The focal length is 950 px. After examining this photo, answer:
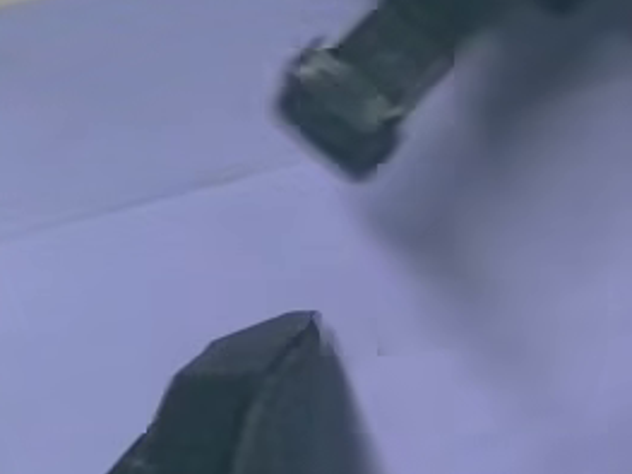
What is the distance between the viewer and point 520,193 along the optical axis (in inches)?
4.26

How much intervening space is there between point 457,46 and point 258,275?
34 millimetres

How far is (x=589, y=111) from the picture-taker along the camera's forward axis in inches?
4.40

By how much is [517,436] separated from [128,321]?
0.043m

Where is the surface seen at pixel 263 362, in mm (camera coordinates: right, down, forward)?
(-4, 10, 78)

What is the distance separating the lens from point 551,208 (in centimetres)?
10.7

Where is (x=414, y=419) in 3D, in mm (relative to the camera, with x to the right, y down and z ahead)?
(10, 19, 98)

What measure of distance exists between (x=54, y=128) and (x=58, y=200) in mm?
10

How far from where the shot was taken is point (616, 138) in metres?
0.110

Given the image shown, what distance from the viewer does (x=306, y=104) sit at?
8.9 cm

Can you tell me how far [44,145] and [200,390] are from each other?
5.3 cm

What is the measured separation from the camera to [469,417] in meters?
0.097

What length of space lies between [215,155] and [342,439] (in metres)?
0.038

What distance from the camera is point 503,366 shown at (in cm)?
10.0

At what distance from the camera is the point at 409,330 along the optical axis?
0.336 ft

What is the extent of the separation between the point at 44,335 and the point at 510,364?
0.164 feet

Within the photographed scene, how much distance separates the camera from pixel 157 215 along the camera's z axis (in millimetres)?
111

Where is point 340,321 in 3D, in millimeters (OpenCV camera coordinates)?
(3, 9, 103)
